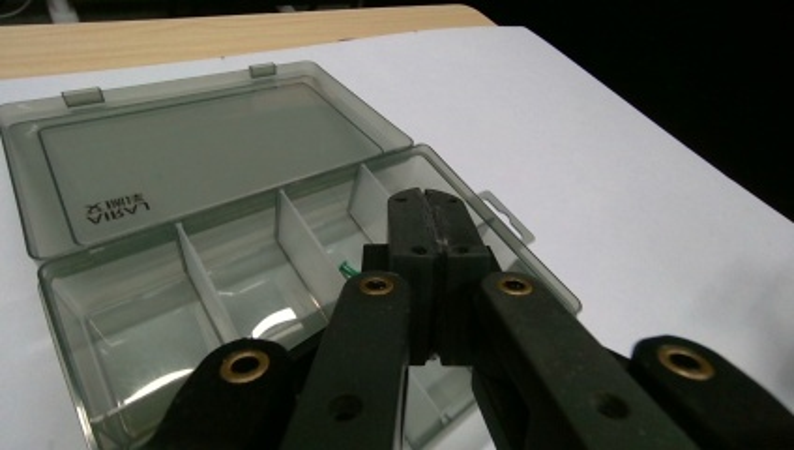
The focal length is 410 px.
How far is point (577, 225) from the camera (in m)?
0.304
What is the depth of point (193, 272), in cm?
18.1
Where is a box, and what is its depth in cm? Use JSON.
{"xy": [205, 184], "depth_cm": 23.1}
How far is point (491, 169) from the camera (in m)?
0.317
